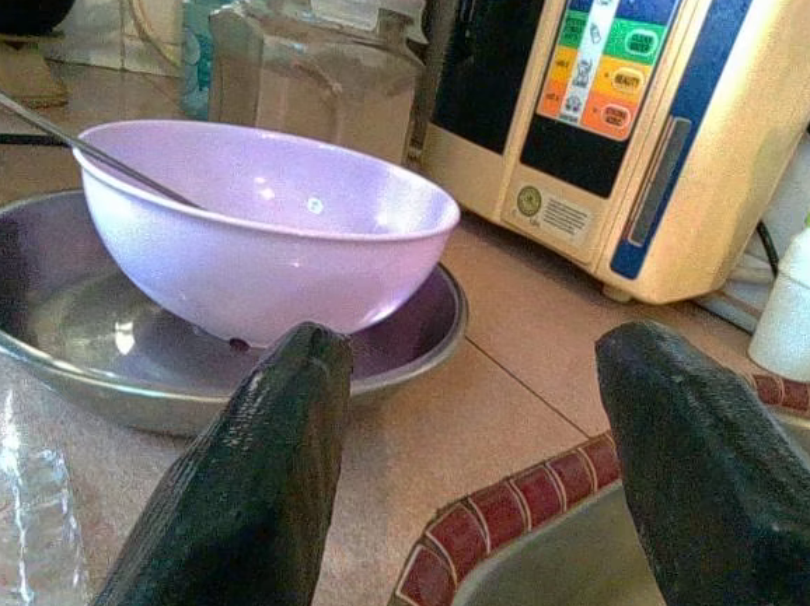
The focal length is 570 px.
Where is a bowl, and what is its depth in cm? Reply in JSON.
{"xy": [317, 238], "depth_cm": 16.5}
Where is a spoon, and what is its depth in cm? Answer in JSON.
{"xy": [16, 108], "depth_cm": 17.7}
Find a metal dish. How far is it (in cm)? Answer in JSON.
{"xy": [62, 311], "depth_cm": 20.6}
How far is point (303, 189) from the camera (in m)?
0.283
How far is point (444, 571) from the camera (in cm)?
15.8
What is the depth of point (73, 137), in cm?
18.6
